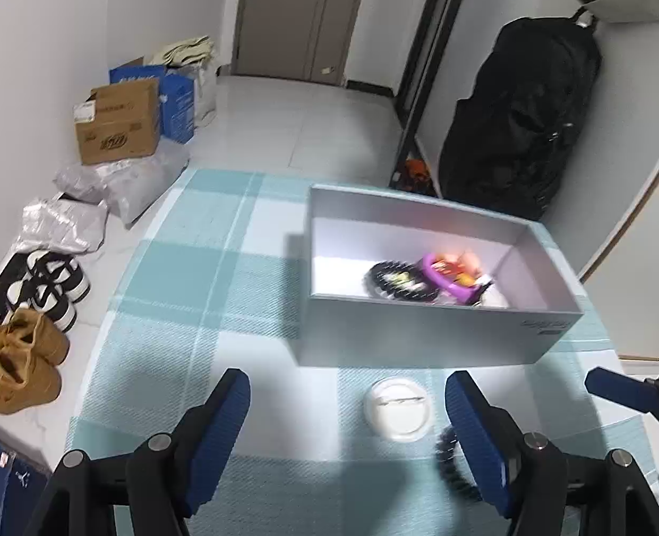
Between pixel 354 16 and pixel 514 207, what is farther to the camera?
pixel 354 16

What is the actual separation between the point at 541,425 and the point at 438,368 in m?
0.090

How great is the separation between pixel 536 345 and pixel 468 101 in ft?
1.822

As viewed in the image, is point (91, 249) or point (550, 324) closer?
point (550, 324)

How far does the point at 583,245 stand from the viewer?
415 mm

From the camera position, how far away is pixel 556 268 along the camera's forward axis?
198 millimetres

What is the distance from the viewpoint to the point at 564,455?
57 millimetres

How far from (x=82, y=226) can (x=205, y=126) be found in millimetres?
852

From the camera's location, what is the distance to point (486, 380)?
19.4cm

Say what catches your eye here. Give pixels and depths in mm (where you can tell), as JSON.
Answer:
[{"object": "open grey box", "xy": [426, 320], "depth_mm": 157}, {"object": "white round badge", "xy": [400, 409], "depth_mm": 171}, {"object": "purple ring", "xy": [445, 280]}, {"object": "teal checked tablecloth", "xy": [240, 304], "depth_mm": 207}, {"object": "black bag", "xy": [527, 118], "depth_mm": 400}]

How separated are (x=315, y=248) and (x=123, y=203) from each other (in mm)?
801

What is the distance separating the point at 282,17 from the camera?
1804 mm

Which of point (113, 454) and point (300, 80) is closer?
point (113, 454)

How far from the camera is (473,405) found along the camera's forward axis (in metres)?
0.084

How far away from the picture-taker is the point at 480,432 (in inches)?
2.90

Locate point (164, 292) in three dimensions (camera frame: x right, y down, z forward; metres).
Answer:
(-0.111, 0.015, 0.200)

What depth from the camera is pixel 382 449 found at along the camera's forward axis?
0.504ft

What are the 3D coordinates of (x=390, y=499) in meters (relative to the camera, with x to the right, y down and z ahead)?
(0.030, 0.116, 0.133)
